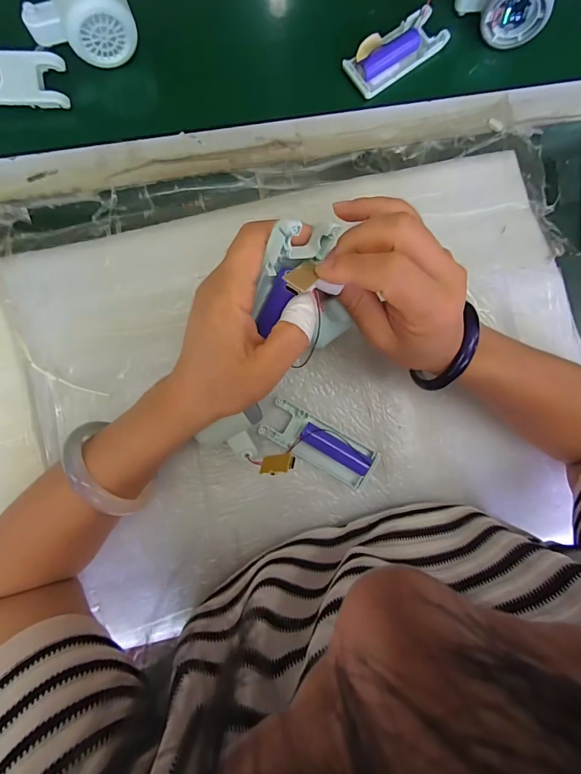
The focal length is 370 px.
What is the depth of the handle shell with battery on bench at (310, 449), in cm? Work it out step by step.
Opposite edges: (273, 400), (377, 462)
Real span: about 10.7 cm
Span in the image = sqrt((377 - 273)^2 + (462 - 400)^2) = 121 px
Distance from the camera = focal length * real span / span in the image = 370 * 10.7 / 121 = 32.7 cm
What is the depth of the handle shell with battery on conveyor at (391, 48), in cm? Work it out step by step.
Opposite edges: (344, 71), (433, 10)
Real span: about 10.4 cm
Span in the image = sqrt((433 - 344)^2 + (71 - 10)^2) = 108 px
Distance from the camera = focal length * real span / span in the image = 370 * 10.4 / 108 = 35.6 cm
